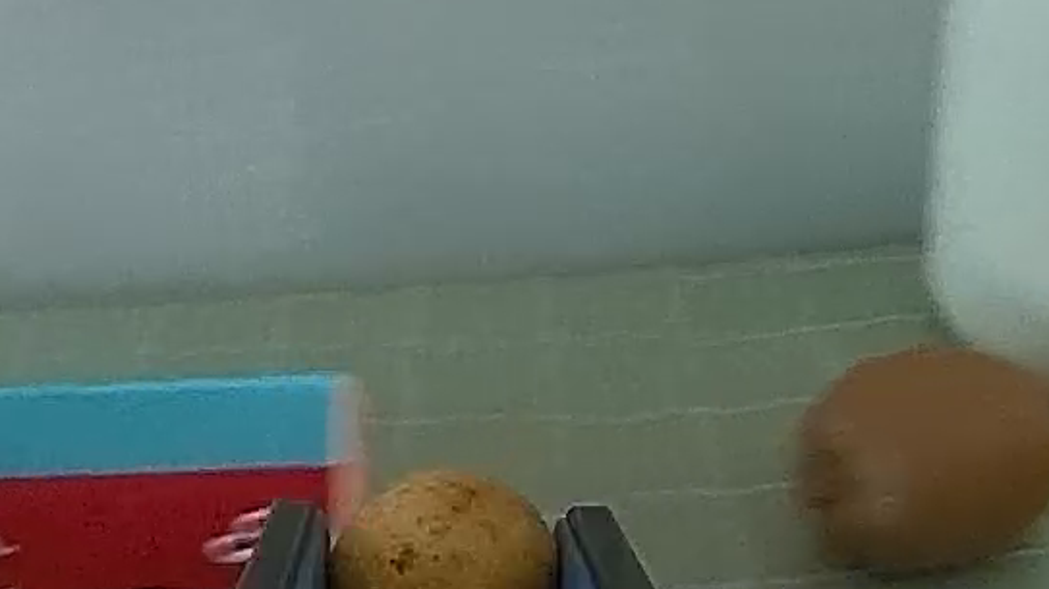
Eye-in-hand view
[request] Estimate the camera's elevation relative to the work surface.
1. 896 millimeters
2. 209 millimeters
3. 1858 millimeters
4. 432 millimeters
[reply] 2
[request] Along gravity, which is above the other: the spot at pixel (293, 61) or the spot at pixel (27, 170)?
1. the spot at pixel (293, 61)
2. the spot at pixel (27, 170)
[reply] 1
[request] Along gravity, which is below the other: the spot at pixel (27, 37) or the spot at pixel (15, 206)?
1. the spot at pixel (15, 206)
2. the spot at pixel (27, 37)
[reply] 1
